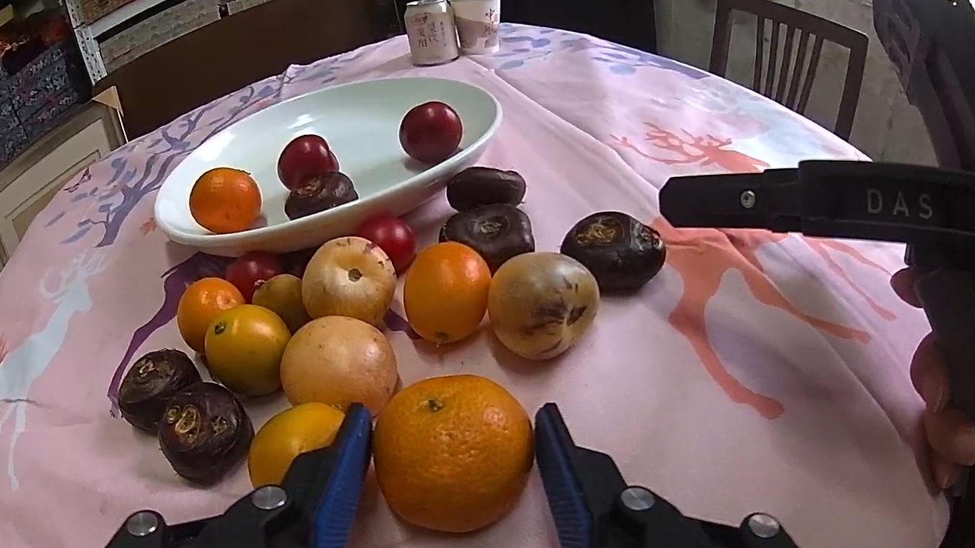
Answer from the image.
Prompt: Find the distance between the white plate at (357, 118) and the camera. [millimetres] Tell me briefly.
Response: Around 361 mm.

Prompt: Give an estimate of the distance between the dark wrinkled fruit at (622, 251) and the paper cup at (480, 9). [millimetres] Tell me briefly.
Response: Close to 473 mm.

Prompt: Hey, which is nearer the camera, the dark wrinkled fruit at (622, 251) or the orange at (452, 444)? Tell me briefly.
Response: The orange is in front.

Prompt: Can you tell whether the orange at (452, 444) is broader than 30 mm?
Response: yes

